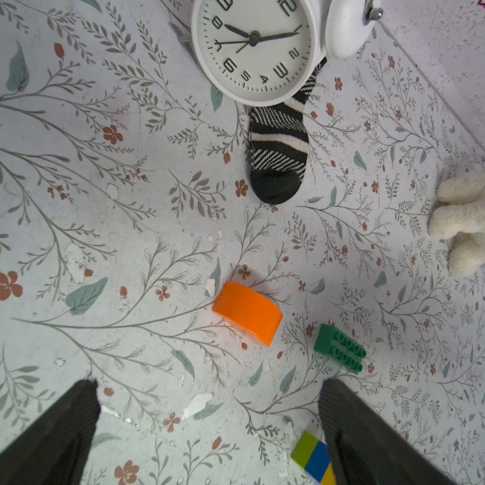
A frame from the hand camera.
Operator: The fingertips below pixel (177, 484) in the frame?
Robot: no
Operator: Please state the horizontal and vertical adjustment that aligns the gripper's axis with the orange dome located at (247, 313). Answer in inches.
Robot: 1.1 inches to the right, 2.7 inches down
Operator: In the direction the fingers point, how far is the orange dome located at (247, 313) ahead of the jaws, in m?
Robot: ~0.120 meters
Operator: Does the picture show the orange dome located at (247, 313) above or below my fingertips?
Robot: above
